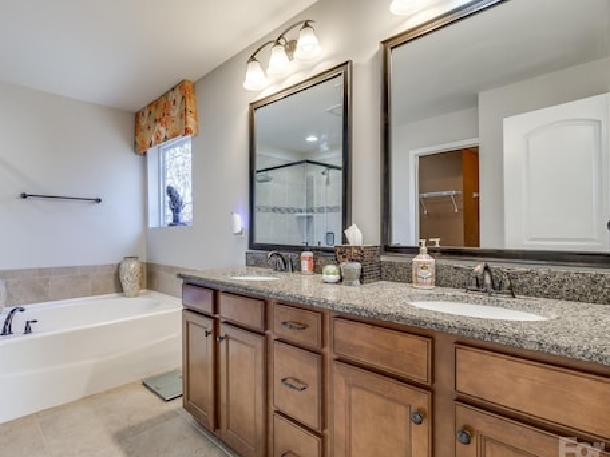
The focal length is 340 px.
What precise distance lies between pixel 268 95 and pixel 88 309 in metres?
2.58

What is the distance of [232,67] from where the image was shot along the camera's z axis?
8.37ft

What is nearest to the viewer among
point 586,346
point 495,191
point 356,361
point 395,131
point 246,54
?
point 586,346

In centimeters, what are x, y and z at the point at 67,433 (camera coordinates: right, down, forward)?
(-137, 118, 178)

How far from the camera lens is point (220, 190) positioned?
2.68 meters

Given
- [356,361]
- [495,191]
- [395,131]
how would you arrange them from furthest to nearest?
[395,131] > [495,191] > [356,361]

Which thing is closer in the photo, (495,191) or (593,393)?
(593,393)

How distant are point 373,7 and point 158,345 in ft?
8.89

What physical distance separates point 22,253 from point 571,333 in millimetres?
3703

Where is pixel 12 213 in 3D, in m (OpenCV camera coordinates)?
(-2.60, -0.14, 2.72)

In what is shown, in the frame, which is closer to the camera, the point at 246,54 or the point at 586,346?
the point at 586,346

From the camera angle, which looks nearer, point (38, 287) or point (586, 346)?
point (586, 346)

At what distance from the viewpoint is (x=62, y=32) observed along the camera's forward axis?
2059mm

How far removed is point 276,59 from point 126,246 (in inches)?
102

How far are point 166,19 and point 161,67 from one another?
2.13 feet

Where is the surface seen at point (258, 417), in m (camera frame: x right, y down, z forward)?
(-0.21, 0.83, 1.45)

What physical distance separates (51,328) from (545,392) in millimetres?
3304

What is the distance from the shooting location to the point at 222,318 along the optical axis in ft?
5.37

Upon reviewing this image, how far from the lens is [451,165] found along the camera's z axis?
152 centimetres

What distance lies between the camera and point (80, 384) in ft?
7.16

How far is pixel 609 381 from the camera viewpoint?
0.73 meters

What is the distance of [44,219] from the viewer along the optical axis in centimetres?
291

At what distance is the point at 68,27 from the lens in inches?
79.2
